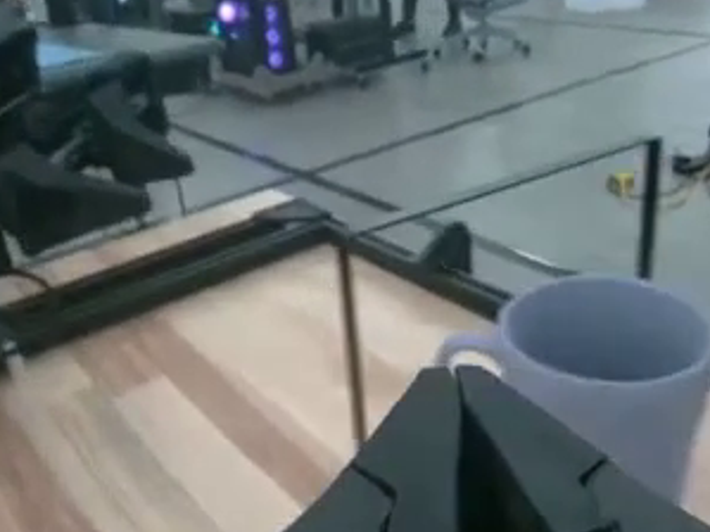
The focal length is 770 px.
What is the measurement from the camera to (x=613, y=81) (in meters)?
4.399

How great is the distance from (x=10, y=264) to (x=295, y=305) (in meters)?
0.268

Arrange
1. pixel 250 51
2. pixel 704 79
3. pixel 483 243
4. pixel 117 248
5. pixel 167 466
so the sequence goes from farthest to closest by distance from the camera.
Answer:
pixel 250 51, pixel 704 79, pixel 483 243, pixel 117 248, pixel 167 466

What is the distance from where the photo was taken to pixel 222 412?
0.532 meters

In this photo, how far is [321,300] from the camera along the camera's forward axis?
0.664m

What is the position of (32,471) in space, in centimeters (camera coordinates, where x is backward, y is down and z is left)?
(-49.4, 13.1, 20.5)

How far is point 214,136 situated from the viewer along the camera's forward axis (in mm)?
4165

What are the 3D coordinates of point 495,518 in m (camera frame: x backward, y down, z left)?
(-0.079, 0.026, -0.014)

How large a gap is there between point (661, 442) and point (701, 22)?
560.9cm

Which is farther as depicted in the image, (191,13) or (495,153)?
(191,13)

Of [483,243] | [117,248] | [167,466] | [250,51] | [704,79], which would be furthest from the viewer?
[250,51]

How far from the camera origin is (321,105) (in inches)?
178.45

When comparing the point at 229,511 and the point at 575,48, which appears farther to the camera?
the point at 575,48

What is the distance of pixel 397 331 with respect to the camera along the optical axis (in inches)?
23.91

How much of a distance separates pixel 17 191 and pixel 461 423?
1.241ft

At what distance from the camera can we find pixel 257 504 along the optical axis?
0.449m

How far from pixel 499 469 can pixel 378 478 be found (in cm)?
1.3

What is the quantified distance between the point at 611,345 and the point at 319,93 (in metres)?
4.558

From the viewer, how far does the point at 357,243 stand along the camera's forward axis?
0.732 m

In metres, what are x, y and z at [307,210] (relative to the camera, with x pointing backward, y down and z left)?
(-0.805, -0.058, 0.049)

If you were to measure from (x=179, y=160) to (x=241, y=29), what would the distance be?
14.798ft

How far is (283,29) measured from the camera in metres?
4.608

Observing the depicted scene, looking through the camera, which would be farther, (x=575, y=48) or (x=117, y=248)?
(x=575, y=48)
